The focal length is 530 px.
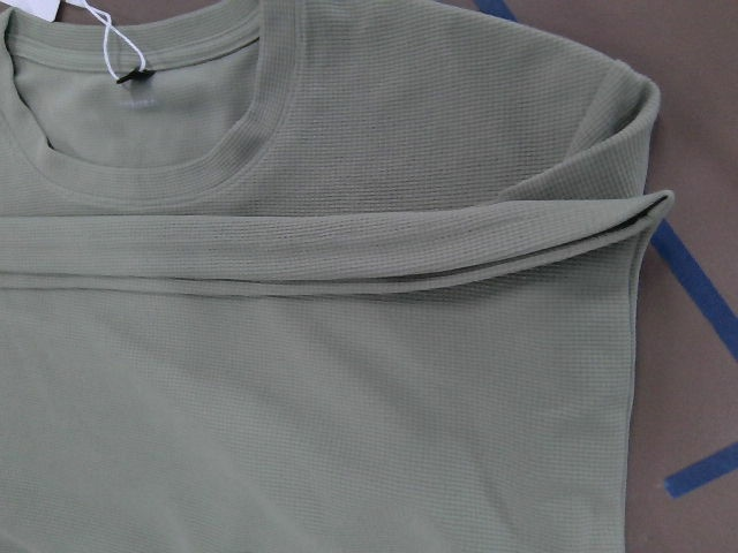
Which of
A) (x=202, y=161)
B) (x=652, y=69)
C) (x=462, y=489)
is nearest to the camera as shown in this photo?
(x=652, y=69)

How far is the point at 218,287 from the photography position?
0.286 m

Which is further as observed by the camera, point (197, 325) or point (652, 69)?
point (197, 325)

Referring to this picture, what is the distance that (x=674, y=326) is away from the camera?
230 millimetres

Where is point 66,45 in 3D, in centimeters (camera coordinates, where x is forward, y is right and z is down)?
(29.7, -17.0, -12.8)

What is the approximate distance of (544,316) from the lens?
244 millimetres

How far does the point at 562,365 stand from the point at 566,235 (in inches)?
2.37

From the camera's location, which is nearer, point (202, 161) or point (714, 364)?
point (714, 364)

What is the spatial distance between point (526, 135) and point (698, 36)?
0.253ft

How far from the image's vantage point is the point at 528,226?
0.770 ft

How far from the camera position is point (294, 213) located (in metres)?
0.271

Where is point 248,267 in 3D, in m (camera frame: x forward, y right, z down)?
(0.280, -0.064, -0.004)

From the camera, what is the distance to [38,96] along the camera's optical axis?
30.7 centimetres

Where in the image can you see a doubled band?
(346,248)

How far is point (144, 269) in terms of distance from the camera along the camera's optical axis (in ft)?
0.975

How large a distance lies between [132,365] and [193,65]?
16.9cm

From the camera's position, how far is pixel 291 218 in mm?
271

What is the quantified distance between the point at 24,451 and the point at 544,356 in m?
0.311
